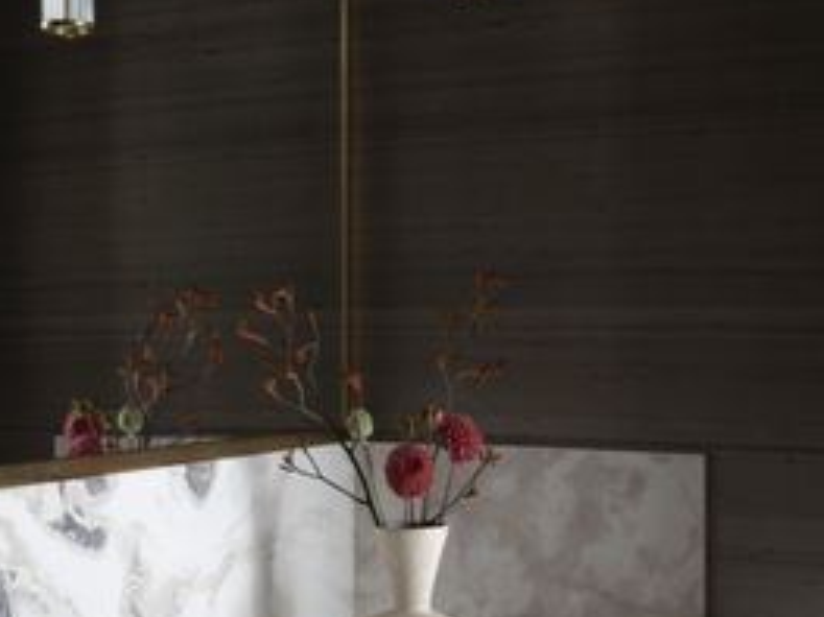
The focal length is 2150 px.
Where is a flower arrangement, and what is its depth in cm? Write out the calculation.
Position in the image: (427, 433)
Opposite edges: (239, 324), (484, 471)
Span in pixels = sqrt((484 - 239)**2 + (471 - 324)**2) = 286 px
Real span ~ 36.2 cm
Depth = focal length * real span / span in pixels = 2150 * 36.2 / 286 = 272.1 cm
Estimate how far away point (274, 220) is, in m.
2.725
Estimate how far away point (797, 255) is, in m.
2.566
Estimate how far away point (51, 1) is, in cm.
226.5
